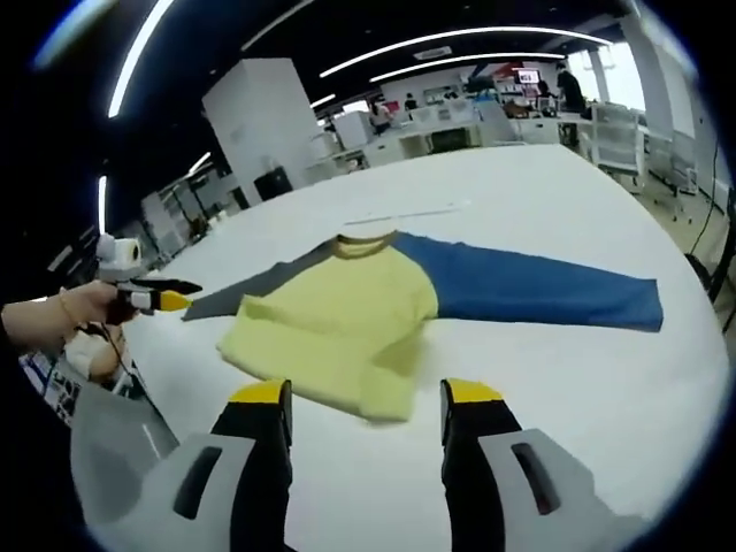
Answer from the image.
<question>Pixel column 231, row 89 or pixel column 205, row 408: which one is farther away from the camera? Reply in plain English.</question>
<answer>Pixel column 231, row 89.</answer>
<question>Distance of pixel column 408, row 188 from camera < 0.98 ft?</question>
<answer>nope</answer>
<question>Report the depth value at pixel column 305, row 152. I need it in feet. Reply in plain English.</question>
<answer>I'd estimate 9.6 ft.</answer>
